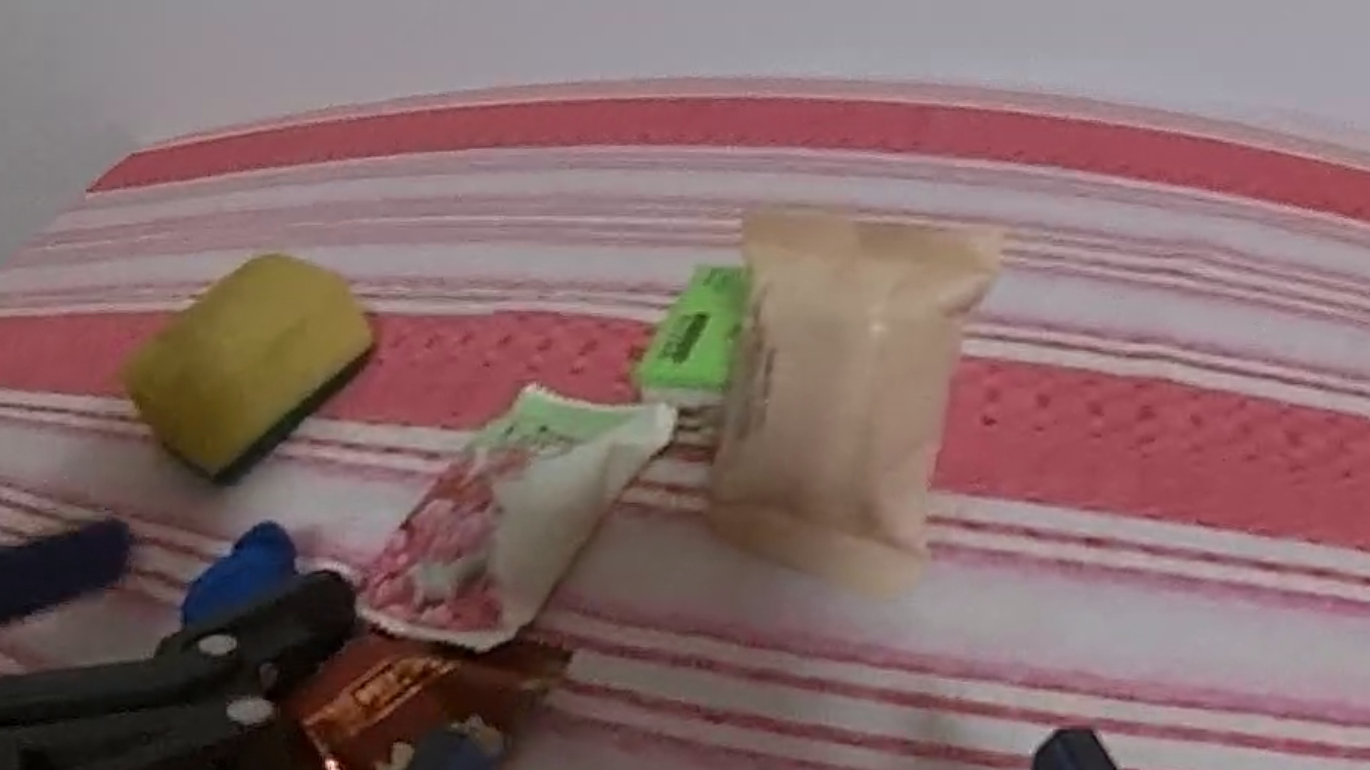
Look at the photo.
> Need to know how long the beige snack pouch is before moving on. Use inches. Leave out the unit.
2.8
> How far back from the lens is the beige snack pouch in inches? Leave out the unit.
6.4
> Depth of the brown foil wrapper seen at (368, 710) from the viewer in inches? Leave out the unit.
5.8
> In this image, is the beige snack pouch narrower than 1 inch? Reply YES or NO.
NO
